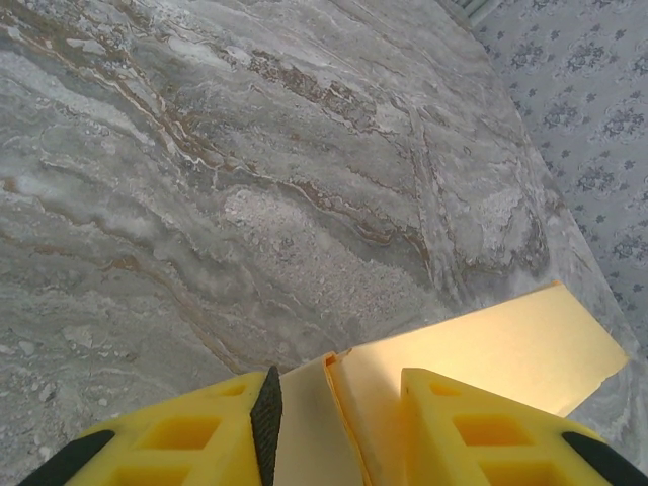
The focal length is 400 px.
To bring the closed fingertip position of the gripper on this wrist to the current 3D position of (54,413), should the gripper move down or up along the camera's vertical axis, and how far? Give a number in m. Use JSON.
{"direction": "down", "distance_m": 0.023}

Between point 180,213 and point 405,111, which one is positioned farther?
point 405,111

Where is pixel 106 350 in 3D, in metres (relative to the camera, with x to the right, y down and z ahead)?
(-0.085, 0.041, 0.151)

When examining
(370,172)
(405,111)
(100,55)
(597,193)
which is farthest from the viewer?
(597,193)

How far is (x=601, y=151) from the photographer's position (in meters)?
0.579

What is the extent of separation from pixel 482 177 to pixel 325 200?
9.43 inches

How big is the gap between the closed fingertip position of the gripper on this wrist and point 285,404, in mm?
19

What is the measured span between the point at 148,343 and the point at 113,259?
0.125 ft

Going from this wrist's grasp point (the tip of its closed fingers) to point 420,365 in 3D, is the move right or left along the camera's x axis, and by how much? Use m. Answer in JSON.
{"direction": "right", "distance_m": 0.022}

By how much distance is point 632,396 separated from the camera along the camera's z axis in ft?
1.488

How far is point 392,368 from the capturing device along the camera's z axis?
3.79 inches

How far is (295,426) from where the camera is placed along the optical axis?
10.2cm

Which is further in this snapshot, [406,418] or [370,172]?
[370,172]

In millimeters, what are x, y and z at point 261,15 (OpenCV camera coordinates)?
(-50, -169, 293)

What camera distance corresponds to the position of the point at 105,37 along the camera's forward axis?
203 mm

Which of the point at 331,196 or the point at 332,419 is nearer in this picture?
the point at 332,419

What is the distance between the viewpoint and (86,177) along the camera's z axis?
0.562 ft

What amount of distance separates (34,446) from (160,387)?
0.042 meters

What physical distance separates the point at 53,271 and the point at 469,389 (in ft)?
0.500

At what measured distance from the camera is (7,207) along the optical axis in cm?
14.9

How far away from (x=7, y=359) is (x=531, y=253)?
1.457 feet

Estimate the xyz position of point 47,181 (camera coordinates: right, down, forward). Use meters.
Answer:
(-0.115, -0.025, 0.160)

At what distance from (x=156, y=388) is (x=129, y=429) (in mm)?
104

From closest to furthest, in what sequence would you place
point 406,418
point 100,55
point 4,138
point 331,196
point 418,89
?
point 406,418, point 4,138, point 100,55, point 331,196, point 418,89

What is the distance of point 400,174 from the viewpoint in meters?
0.328

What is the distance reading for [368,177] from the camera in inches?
11.72

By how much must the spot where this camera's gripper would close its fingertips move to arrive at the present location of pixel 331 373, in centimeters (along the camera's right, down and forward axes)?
(-0.1, -0.5, -0.1)
